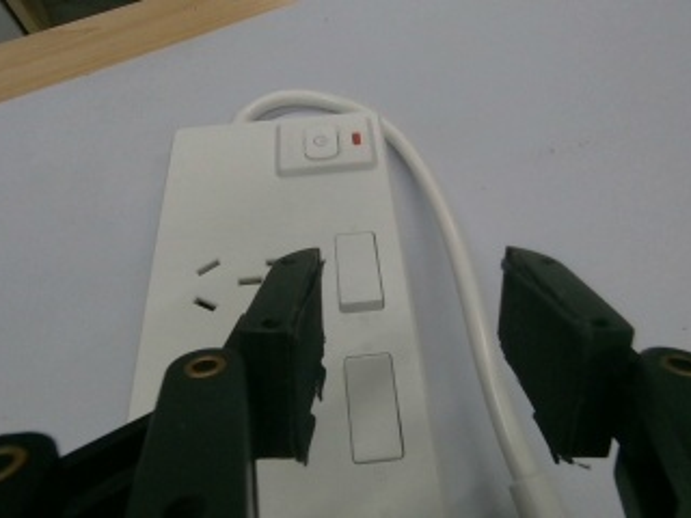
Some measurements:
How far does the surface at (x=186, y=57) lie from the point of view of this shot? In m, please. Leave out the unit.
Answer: 0.261
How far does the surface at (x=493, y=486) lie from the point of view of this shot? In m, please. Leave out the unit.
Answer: 0.142
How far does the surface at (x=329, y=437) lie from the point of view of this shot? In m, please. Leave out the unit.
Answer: 0.128
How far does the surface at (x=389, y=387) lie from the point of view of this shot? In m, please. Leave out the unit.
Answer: 0.135
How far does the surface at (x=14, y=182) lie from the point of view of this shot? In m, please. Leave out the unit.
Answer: 0.219
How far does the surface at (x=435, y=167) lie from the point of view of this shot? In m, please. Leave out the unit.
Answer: 0.211
